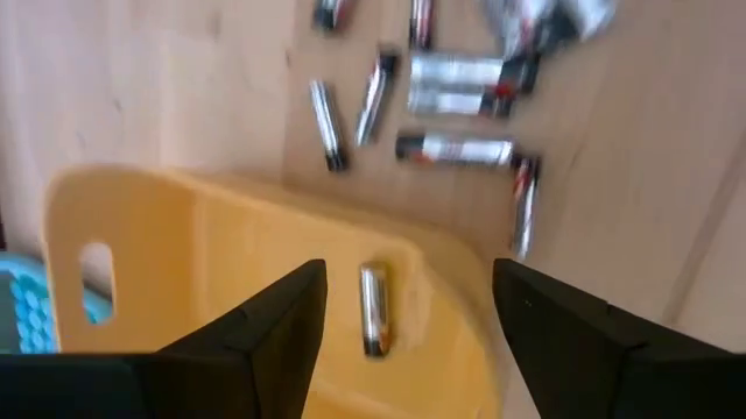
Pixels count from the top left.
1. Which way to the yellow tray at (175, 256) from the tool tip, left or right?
From what I can see, left.
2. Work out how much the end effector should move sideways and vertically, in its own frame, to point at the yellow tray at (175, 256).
It's 13.8 cm to the left and 5.2 cm down in the gripper's frame.
